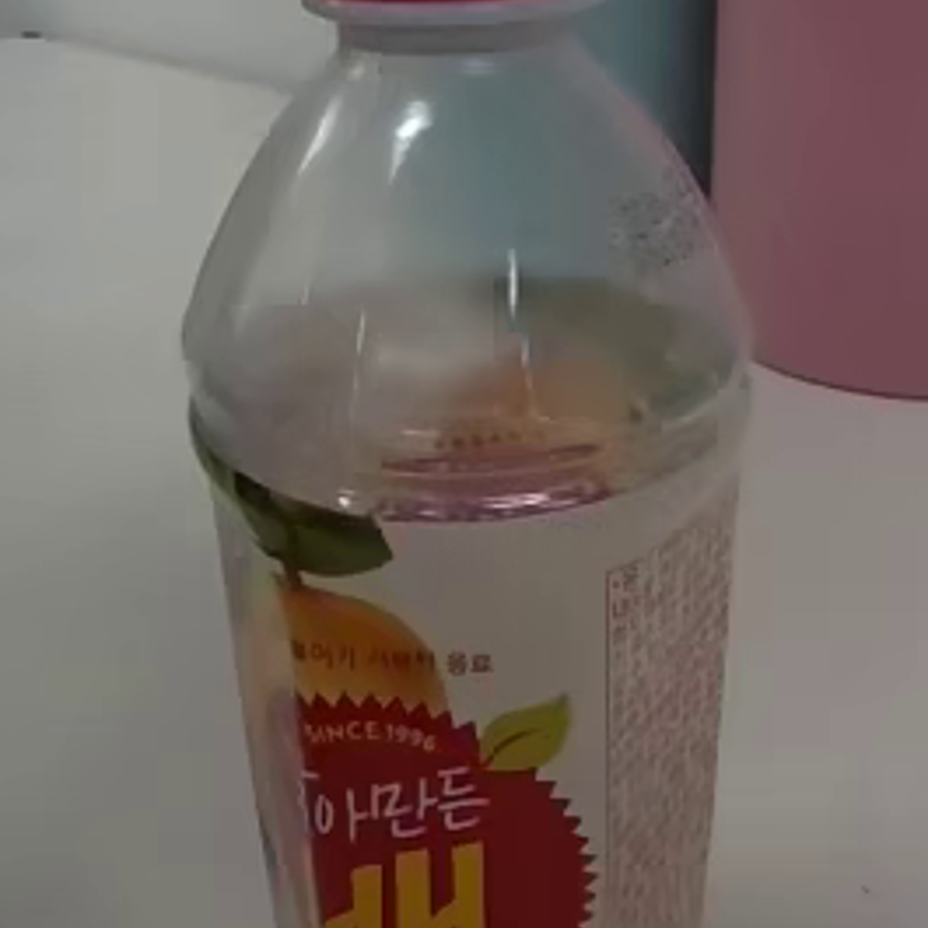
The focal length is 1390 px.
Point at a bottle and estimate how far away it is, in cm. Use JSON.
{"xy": [471, 400], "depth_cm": 14.1}
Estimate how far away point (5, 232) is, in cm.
66.8
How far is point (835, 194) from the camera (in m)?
0.45
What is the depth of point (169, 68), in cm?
95.3
